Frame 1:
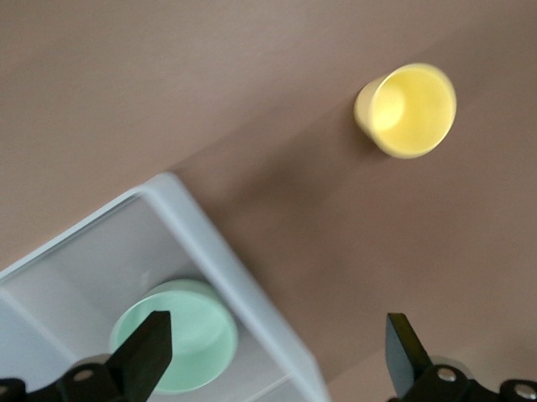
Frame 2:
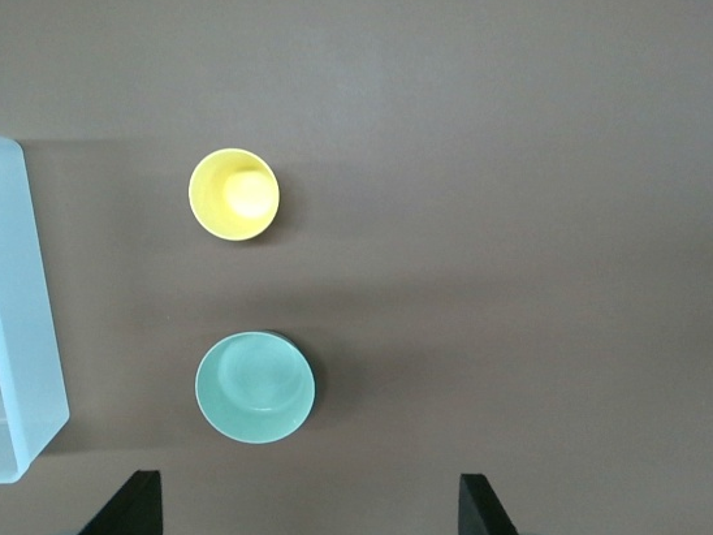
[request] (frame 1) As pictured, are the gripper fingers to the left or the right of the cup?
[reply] left
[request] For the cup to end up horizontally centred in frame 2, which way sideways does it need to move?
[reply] right
